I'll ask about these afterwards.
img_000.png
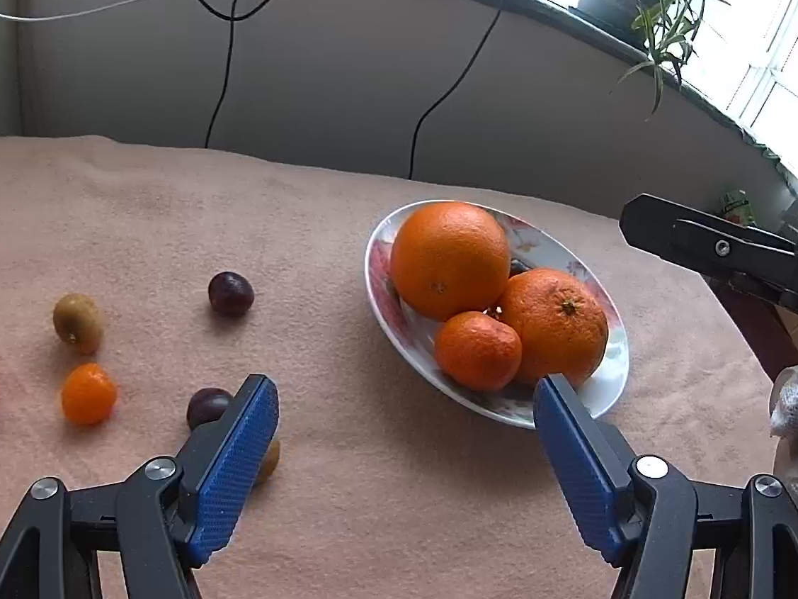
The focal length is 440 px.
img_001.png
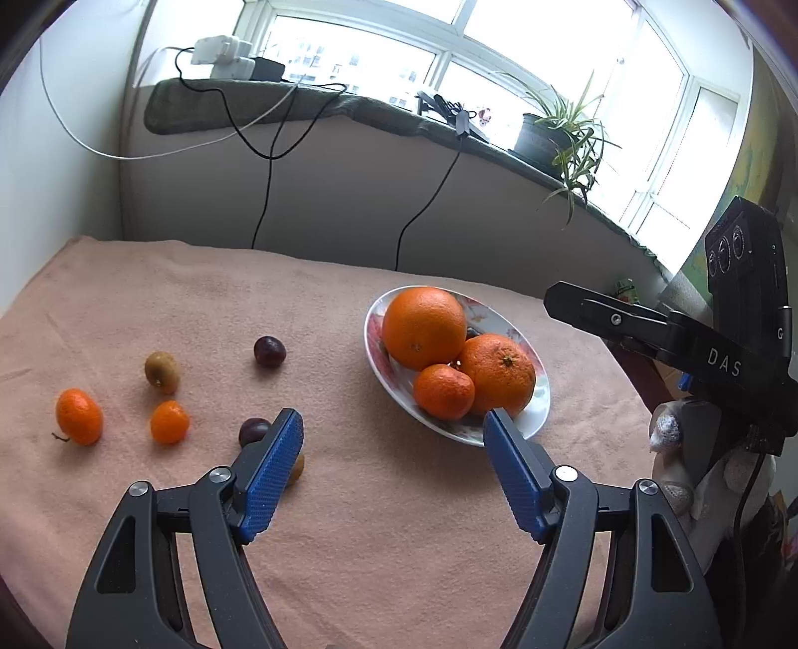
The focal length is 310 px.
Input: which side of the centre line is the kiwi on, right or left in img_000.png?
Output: left
